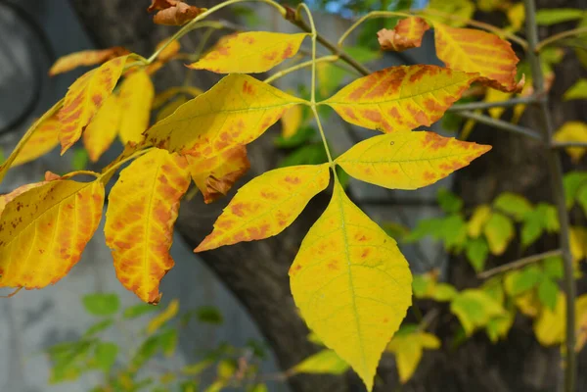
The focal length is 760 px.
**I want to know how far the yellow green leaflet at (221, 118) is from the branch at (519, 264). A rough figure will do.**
31 centimeters

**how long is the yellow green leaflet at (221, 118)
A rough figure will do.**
7 centimeters

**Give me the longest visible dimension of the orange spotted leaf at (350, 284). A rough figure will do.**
9 centimeters

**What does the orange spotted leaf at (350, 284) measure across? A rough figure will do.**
5 centimeters

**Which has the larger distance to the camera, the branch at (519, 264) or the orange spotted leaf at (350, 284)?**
the branch

